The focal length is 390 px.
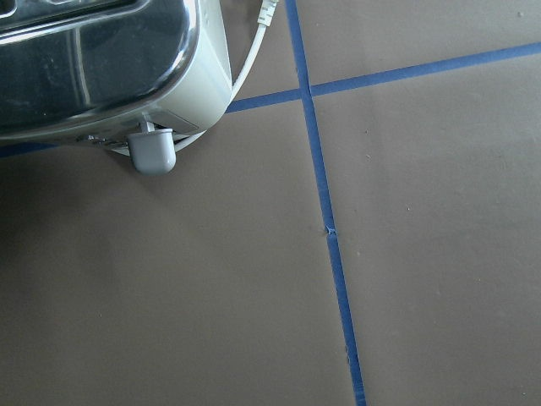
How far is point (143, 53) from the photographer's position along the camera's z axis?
187mm

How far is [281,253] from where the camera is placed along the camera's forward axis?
0.379 m

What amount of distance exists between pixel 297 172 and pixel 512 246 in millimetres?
219

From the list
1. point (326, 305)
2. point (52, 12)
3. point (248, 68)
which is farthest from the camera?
point (326, 305)

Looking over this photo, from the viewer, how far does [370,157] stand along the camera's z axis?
371 millimetres

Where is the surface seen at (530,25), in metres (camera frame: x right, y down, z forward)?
(0.239, -0.166, 0.360)

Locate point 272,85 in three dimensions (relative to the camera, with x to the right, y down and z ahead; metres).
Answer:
(0.002, -0.112, 0.366)

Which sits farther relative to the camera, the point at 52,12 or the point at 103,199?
the point at 103,199

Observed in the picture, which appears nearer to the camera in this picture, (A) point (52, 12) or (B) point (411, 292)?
(A) point (52, 12)

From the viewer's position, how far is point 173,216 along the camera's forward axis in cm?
37.7

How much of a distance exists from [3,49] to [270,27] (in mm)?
235

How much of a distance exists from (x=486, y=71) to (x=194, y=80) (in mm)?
288

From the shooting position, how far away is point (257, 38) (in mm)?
354

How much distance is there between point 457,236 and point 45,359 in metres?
0.423

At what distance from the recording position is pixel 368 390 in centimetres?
39.0

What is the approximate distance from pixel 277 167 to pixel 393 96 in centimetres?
12.6

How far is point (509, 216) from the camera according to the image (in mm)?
375

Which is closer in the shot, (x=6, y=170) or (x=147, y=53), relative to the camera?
(x=147, y=53)

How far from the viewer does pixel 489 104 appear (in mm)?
366

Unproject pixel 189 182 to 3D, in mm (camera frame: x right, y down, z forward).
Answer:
(-77, -22, 375)

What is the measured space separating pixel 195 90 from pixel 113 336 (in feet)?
0.899

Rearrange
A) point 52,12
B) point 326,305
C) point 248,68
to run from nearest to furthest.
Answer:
point 52,12 < point 248,68 < point 326,305

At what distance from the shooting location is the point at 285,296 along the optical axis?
1.256 ft
